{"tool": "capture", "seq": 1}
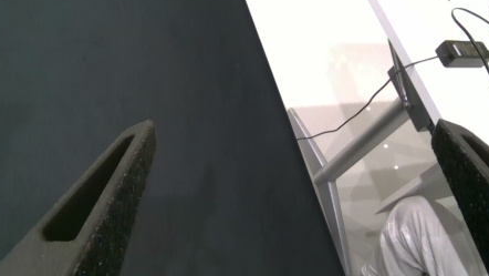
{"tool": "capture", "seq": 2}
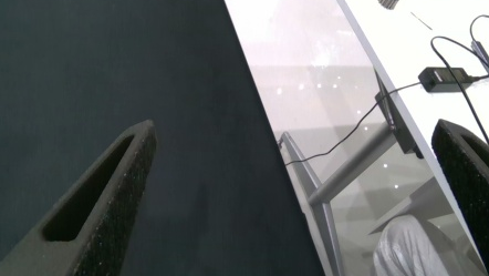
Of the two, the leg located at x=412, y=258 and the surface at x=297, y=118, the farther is the surface at x=297, y=118.
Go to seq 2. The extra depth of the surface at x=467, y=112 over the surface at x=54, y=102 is 25 cm.
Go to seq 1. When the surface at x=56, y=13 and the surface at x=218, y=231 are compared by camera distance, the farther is the surface at x=56, y=13.
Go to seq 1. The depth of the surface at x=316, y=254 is 44 cm.
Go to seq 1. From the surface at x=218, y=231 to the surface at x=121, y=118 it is 19 cm.
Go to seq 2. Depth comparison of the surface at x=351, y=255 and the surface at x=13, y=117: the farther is the surface at x=351, y=255.
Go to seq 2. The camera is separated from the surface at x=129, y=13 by 63 cm.
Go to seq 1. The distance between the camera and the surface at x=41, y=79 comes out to 46 cm.
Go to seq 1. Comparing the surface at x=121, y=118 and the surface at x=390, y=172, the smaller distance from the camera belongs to the surface at x=121, y=118.
